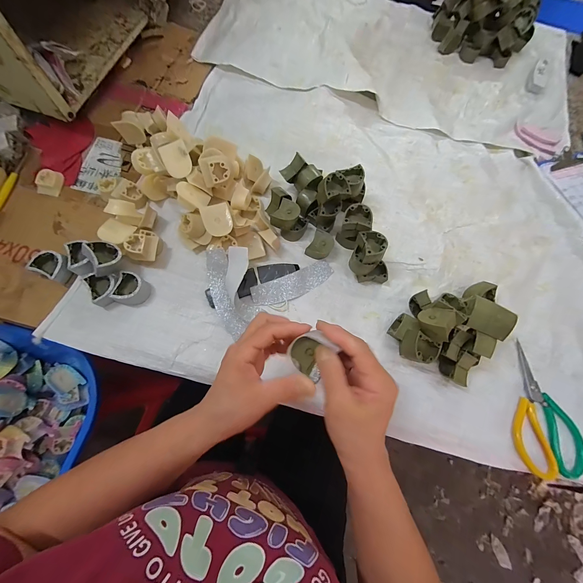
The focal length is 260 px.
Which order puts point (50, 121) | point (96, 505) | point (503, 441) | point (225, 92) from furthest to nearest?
1. point (225, 92)
2. point (50, 121)
3. point (503, 441)
4. point (96, 505)

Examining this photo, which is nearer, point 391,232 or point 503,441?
point 503,441

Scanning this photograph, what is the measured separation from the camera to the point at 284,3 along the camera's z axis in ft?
2.241

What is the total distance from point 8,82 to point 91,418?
56.5cm

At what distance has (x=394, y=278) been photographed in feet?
1.533

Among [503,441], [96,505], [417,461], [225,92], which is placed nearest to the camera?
[96,505]

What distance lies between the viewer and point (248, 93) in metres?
0.566

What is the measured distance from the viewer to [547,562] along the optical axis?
0.906m

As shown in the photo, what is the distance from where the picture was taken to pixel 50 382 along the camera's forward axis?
478 millimetres

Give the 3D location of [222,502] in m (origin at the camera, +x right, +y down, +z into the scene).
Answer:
(-0.060, 0.184, 0.229)

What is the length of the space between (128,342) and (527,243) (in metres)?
0.729

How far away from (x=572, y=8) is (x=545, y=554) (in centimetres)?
204.8

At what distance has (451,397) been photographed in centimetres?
40.2

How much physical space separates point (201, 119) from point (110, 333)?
451mm

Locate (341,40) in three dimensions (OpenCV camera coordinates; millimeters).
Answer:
(119, -597, 624)

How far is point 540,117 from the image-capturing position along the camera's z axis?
634mm

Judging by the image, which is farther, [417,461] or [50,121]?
[417,461]

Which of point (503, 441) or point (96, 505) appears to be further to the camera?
point (503, 441)

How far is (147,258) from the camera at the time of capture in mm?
417

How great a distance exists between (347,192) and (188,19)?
0.641m

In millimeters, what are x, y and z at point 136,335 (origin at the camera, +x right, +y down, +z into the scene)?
(-240, 68, 406)

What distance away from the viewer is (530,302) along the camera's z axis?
1.490 ft

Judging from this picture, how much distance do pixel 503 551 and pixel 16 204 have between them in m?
1.655
